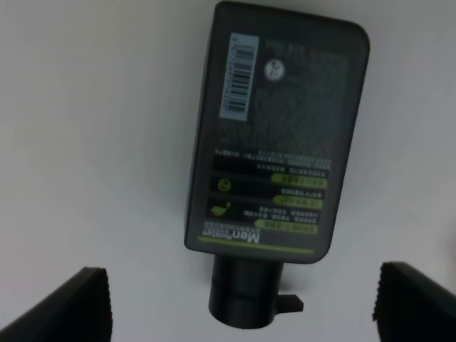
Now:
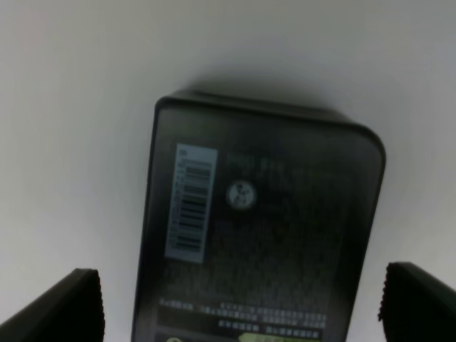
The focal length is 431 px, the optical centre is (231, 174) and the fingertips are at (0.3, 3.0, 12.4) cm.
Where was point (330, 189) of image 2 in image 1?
[334, 67]
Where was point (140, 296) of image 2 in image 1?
[199, 148]
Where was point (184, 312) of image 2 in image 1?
[232, 158]
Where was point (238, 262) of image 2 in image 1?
[271, 120]
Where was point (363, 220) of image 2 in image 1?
[355, 89]
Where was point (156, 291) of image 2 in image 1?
[212, 143]
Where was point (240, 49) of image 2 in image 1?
out of view
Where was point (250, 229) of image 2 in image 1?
[280, 95]
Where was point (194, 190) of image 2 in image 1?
[241, 67]
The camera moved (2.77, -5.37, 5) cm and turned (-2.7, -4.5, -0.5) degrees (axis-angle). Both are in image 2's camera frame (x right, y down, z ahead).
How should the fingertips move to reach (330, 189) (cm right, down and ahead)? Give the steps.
Same point in image 1: (334, 67)
Lens distortion: small
With the camera's turn undone = (334, 67) rotated by (2.7, 4.5, 0.5) degrees = (373, 44)
Shift in y = 44 - 189 = -145 px
Pixels from centre = 44 - 174 = -130 px
Depth = (focal length * move down - pixels from centre * move ahead) / shift = (431 * (-5.37) - (-130) * 5) / (-145) = (-2314.47 - (-650)) / (-145) = -1664.47 / (-145) = 11.5 cm
Right of the camera = (x - centre x) * depth / focal length = (330 - 231) * 11.5 / 431 = 2.6 cm
Down from the camera = (y - centre y) * depth / focal length = (189 - 174) * 11.5 / 431 = 0.4 cm
From the fingertips = (right, down, depth) - fingertips = (2.6, 0.4, 11.5) - (0.3, 3.0, 12.4) = (2.3, -2.6, -0.9) cm
Would closing now pinch that exact spot? no
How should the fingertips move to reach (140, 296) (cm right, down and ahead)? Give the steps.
Same point in image 1: (199, 148)
Lens distortion: small
With the camera's turn undone = (199, 148) rotated by (2.7, 4.5, 0.5) degrees = (233, 127)
Shift in y = 127 - 296 = -169 px
Pixels from centre = 127 - 174 = -47 px
Depth = (focal length * move down - pixels from centre * move ahead) / shift = (431 * (-5.37) - (-47) * 5) / (-169) = (-2314.47 - (-235)) / (-169) = -2079.47 / (-169) = 12.3 cm
Right of the camera = (x - centre x) * depth / focal length = (140 - 231) * 12.3 / 431 = -2.6 cm
Down from the camera = (y - centre y) * depth / focal length = (296 - 174) * 12.3 / 431 = 3.5 cm
From the fingertips = (right, down, depth) - fingertips = (-2.6, 3.5, 12.3) - (0.3, 3.0, 12.4) = (-2.9, 0.5, -0.1) cm
Would closing now pinch that exact spot? maybe
